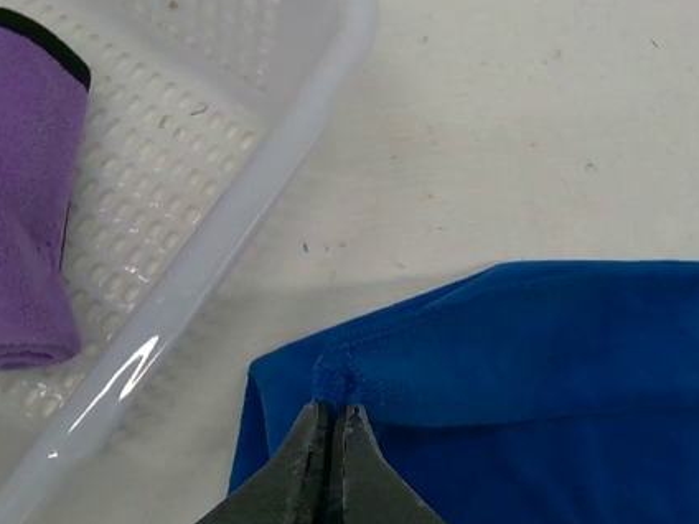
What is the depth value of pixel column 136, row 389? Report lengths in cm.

20.0

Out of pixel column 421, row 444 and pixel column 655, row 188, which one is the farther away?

pixel column 655, row 188

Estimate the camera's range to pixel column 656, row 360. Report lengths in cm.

30.8

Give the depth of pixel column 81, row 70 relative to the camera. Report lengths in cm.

30.7

